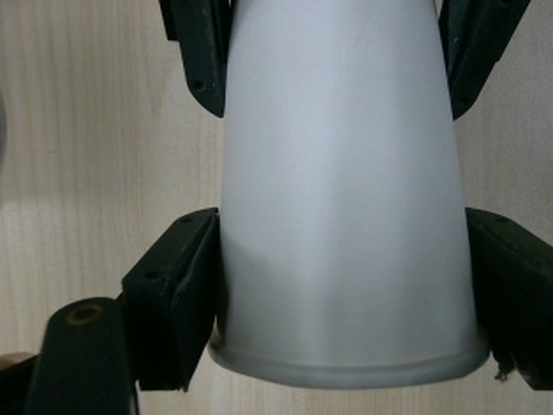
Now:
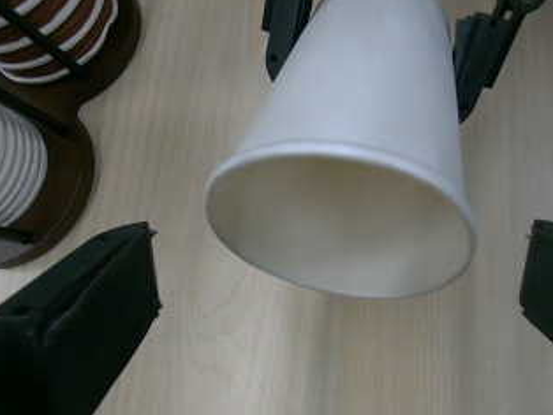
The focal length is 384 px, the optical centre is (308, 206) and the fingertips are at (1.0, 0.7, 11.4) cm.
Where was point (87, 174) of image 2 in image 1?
out of view
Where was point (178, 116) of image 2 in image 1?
[82, 28]
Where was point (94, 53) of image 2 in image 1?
out of view
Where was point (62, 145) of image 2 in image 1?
out of view
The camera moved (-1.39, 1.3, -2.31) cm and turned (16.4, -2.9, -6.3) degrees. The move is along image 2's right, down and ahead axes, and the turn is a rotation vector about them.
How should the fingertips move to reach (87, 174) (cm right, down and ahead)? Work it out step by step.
Same point in image 1: out of view, so can't triangulate
Depth by eye ≈ 21.9 cm
Right of the camera = (x - centre x) × depth / focal length = (87 - 308) × 21.9 / 384 = -12.6 cm
Down from the camera = (y - centre y) × depth / focal length = (174 - 206) × 21.9 / 384 = -1.8 cm
Offset = (right, down, depth) - fingertips = (-12.6, -1.8, 21.9) - (1.0, 0.7, 11.4) = (-13.6, -2.5, 10.5) cm
Between the fingers? no
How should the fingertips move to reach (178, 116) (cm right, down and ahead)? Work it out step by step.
Same point in image 1: (82, 28)
Lens distortion: small
Corrected for the turn = (82, 28) rotated by (-16.4, 2.9, 6.3) degrees = (139, 132)
Shift in x = 139 - 178 = -39 px
Pixels from centre = 139 - 308 = -169 px
Depth = (focal length × move right - pixels from centre × move ahead) / shift = (384 × (-1.39) - (-169) × (-2.31)) / (-39) = (-533.76 - 390.39) / (-39) = -924.15 / (-39) = 23.7 cm
Right of the camera = (x - centre x) × depth / focal length = (178 - 308) × 23.7 / 384 = -8.0 cm
Down from the camera = (y - centre y) × depth / focal length = (116 - 206) × 23.7 / 384 = -5.6 cm
Offset = (right, down, depth) - fingertips = (-8.0, -5.6, 23.7) - (1.0, 0.7, 11.4) = (-9.0, -6.3, 12.3) cm
Between the fingers? no
